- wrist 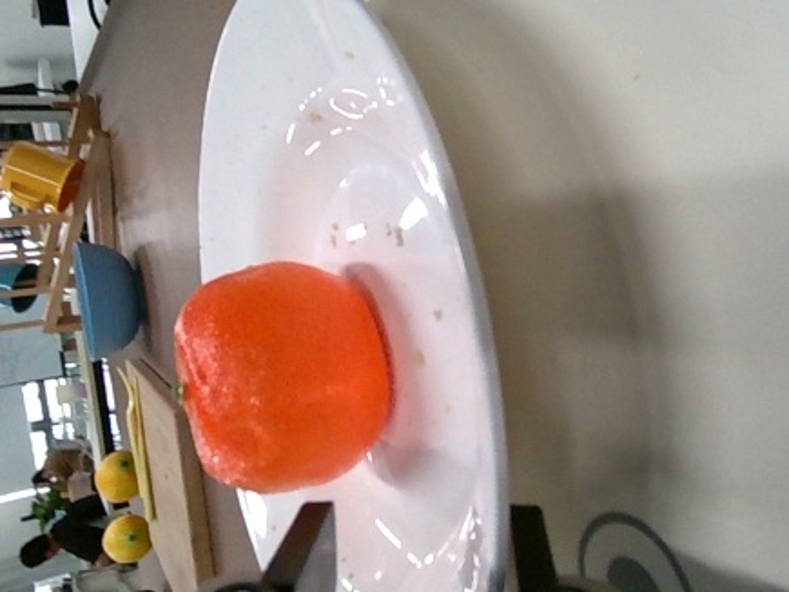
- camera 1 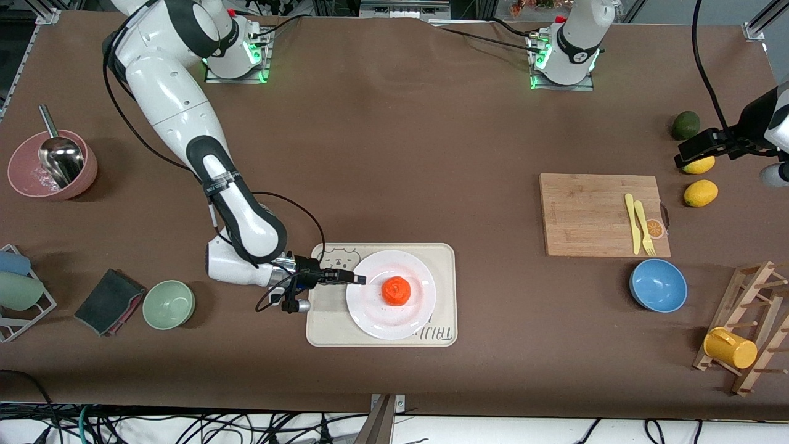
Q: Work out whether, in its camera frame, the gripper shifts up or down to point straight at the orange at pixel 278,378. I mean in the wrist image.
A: up
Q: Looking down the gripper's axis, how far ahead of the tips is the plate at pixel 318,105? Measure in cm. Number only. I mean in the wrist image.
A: 5.8
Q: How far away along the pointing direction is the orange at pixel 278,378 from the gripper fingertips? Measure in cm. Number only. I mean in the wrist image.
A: 3.2
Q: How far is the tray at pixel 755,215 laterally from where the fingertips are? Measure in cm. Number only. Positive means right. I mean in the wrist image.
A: 5.4
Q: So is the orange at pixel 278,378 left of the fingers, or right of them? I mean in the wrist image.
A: left
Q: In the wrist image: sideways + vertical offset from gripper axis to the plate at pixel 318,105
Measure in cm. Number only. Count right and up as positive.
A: -3.3, 10.8
